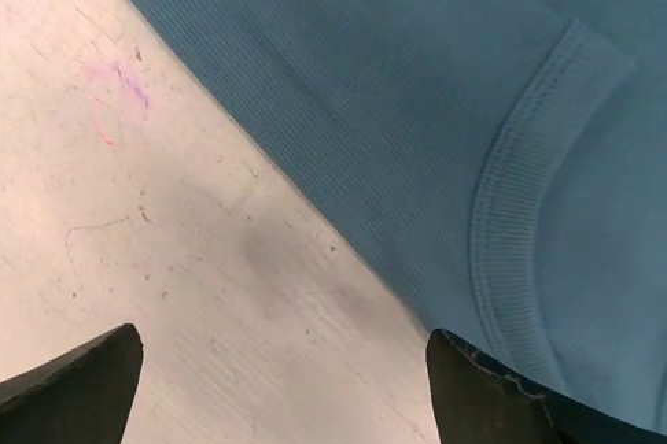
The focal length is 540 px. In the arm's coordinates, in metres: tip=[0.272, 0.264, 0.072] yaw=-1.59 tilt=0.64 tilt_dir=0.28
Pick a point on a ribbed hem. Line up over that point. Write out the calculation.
Ribbed hem: at (583, 69)
Where the gripper would land: (320, 286)
Error right in the picture: about 0.081 m
Error up in the picture: about 0.076 m
Picture right, in the arm's axes = (cos(yaw), sin(yaw)) = (cos(-1.59), sin(-1.59)) = (-0.019, -1.000)
Picture up, in the arm's axes = (-sin(yaw), cos(yaw)) = (1.000, -0.019)
Move = error right * picture right + error up * picture up = 0.081 * (-0.019, -1.000) + 0.076 * (1.000, -0.019) = (0.074, -0.082) m
Target = tip + move = (0.272, 0.264) + (0.074, -0.082) = (0.346, 0.182) m
Length of the move = sqrt(0.074^2 + (-0.082)^2) = 0.110 m
Lined up already (within 0.02 m)? 0.110 >= 0.02, so no
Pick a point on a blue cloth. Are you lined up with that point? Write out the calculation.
Blue cloth: at (511, 119)
Where the gripper would land: (320, 286)
Error right in the picture: about 0.061 m
Error up in the picture: about 0.061 m
Picture right, in the arm's axes = (cos(yaw), sin(yaw)) = (cos(-1.59), sin(-1.59)) = (-0.019, -1.000)
Picture up, in the arm's axes = (-sin(yaw), cos(yaw)) = (1.000, -0.019)
Move = error right * picture right + error up * picture up = 0.061 * (-0.019, -1.000) + 0.061 * (1.000, -0.019) = (0.060, -0.062) m
Target = tip + move = (0.272, 0.264) + (0.060, -0.062) = (0.332, 0.202) m
Length of the move = sqrt(0.060^2 + (-0.062)^2) = 0.086 m
Lined up (within 0.02 m)? 0.086 >= 0.02, so no
